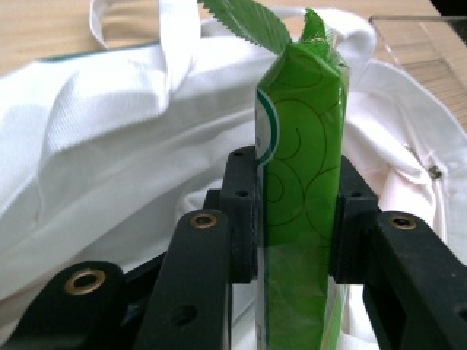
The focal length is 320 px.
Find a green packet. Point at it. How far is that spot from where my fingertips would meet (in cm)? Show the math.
Where the fingertips would meet: pixel (292, 180), depth ≈ 11.2 cm
Green packet: pixel (301, 92), depth ≈ 7.6 cm
Forward = object depth - fingertip depth = 7.6 - 11.2 = -3.6 cm
Right of the fingertips ≈ -0.1 cm
Down from the fingertips ≈ -2.2 cm
Straight-line distance = sqrt(forward^2 + right^2 + down^2) = sqrt((-3.6)^2 + (-0.1)^2 + (-2.2)^2) = 4.2 cm
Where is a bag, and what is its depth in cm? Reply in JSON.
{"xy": [97, 134], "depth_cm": 10.4}
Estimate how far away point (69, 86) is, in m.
0.104
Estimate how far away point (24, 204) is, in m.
0.100
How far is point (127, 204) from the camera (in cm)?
15.4
